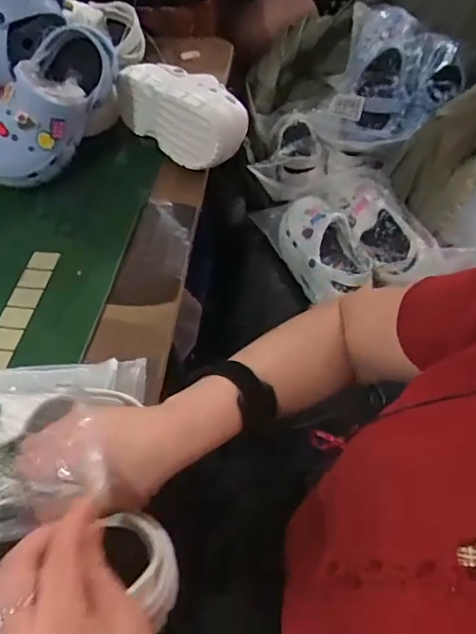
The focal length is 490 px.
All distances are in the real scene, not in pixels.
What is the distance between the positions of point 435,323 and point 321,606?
0.664 ft

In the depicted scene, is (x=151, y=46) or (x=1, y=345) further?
(x=151, y=46)

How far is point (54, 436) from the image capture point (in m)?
0.354

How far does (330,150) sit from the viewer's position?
0.996 metres

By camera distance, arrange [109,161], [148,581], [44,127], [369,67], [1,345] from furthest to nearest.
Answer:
[369,67], [109,161], [44,127], [1,345], [148,581]

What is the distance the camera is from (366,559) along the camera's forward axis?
0.967 feet

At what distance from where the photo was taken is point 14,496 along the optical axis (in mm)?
329

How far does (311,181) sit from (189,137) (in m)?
0.391

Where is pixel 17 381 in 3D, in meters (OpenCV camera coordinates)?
(-0.250, 0.073, 0.563)

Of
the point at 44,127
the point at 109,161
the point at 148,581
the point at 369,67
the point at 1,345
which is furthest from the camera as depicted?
the point at 369,67

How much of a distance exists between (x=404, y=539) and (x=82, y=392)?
27.0 centimetres

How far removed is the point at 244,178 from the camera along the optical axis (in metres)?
1.171

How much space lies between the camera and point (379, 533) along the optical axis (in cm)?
29.4

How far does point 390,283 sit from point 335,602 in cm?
62.0

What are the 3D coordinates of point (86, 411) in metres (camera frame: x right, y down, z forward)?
(-0.112, 0.070, 0.367)

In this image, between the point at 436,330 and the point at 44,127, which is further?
the point at 44,127

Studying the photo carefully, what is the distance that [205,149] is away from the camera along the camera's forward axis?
0.707 meters

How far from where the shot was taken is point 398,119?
900 mm

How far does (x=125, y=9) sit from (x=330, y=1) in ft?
2.111

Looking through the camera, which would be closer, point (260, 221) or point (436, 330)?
point (436, 330)

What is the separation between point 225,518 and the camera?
1.623ft

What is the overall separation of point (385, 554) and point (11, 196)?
0.710m

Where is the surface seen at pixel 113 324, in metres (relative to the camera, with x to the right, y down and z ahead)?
(-0.155, 0.009, 0.616)
